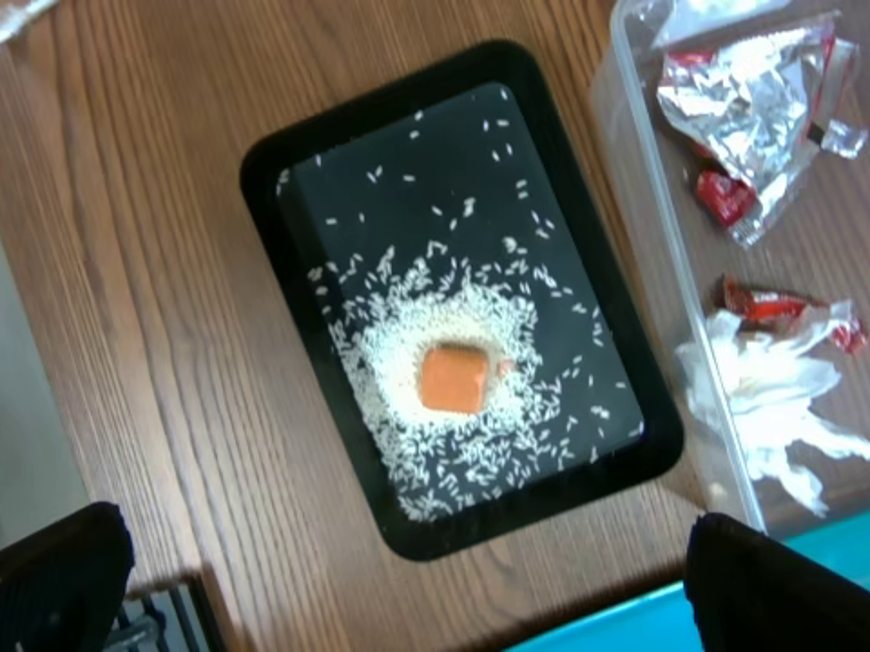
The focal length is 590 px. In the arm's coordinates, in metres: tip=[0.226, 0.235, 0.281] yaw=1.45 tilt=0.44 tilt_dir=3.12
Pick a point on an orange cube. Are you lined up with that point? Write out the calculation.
Orange cube: at (454, 373)
Going straight down, the gripper lands at: (427, 375)
Error right in the image ≈ 0.016 m
Error up in the image ≈ 0.002 m
Image right, in the arm's axes = (cos(yaw), sin(yaw)) = (cos(1.45), sin(1.45)) = (0.121, 0.993)
Image up, in the arm's axes = (-sin(yaw), cos(yaw)) = (-0.993, 0.121)
Move = error right · image right + error up · image up = 0.016 · (0.121, 0.993) + 0.002 · (-0.993, 0.121) = (0.000, 0.016) m
Target = tip + move = (0.226, 0.235) + (0.000, 0.016) = (0.226, 0.251) m
Length of the move = √(0.000² + 0.016²) = 0.016 m
Lined up (within 0.02 m)? 0.016 < 0.02, so yes
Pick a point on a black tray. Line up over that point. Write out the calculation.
Black tray: at (493, 64)
Going straight down, the gripper lands at: (427, 375)
Error right in the image ≈ 0.039 m
Error up in the image ≈ 0.194 m
Image right, in the arm's axes = (cos(yaw), sin(yaw)) = (cos(1.45), sin(1.45)) = (0.121, 0.993)
Image up, in the arm's axes = (-sin(yaw), cos(yaw)) = (-0.993, 0.121)
Move = error right · image right + error up · image up = 0.039 · (0.121, 0.993) + 0.194 · (-0.993, 0.121) = (-0.188, 0.062) m
Target = tip + move = (0.226, 0.235) + (-0.188, 0.062) = (0.038, 0.297) m
Length of the move = √((-0.188)² + 0.062²) = 0.198 m
Lined up before moving (within 0.02 m)? 0.198 ≥ 0.02, so no
